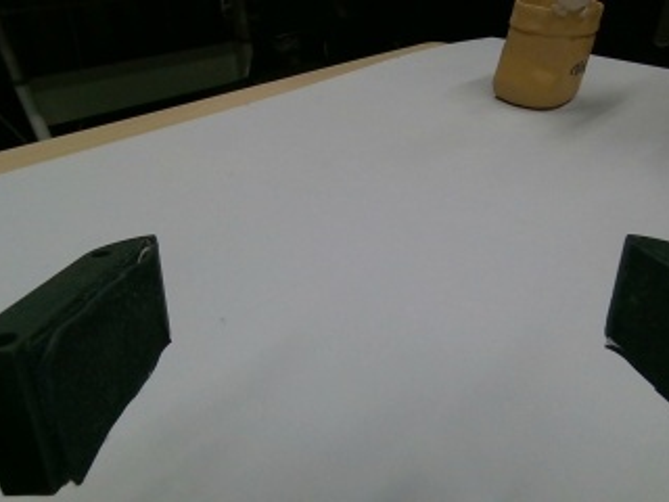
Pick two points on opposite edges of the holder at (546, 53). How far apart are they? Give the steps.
True size ≈ 6.9 cm
Edges: (506, 38), (587, 61)
Size in pixels = √((587 - 506)² + (61 - 38)²) = 84 px
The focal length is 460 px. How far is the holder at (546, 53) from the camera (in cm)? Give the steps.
Depth = focal length × true size / size in pixels = 460 × 6.9 / 84 = 37.8 cm
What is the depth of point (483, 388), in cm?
16.8
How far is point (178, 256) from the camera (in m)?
0.234
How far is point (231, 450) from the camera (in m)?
0.149
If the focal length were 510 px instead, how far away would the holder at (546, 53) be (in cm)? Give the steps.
Depth = focal length × true size / size in pixels = 510 × 6.9 / 84 = 41.9 cm
